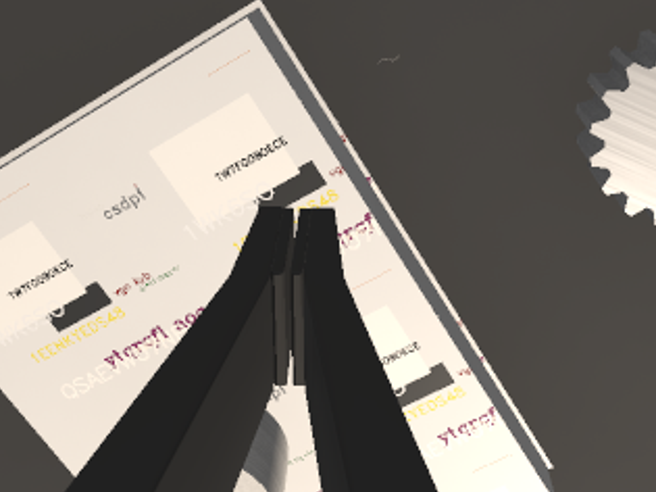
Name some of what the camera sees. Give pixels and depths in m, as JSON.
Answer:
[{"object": "book", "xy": [155, 244], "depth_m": 0.261}]

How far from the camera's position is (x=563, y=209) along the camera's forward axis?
282 mm

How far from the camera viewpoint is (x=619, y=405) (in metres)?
0.31

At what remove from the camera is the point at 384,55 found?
26.4 cm

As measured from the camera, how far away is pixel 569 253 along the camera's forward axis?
0.29 m

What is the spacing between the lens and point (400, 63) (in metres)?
0.27

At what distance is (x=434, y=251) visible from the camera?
0.950ft

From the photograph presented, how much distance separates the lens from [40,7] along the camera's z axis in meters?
0.26
